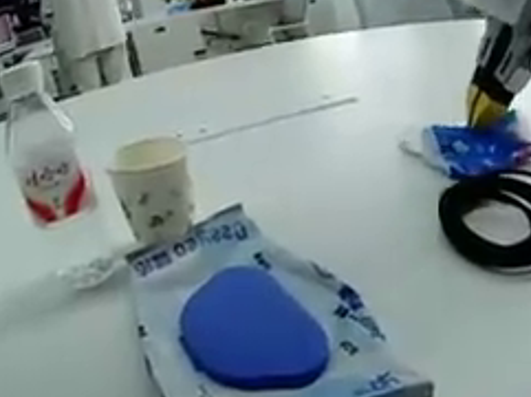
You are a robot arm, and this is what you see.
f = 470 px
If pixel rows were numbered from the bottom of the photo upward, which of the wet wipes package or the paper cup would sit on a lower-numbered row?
the wet wipes package

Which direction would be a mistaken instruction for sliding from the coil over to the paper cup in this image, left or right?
right

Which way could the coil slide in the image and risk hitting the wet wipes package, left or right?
left

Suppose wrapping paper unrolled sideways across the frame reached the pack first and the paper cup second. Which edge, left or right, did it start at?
right

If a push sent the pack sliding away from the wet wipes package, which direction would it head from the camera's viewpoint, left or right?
right

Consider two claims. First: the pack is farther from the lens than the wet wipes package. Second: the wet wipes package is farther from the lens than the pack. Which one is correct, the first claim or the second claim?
the first claim

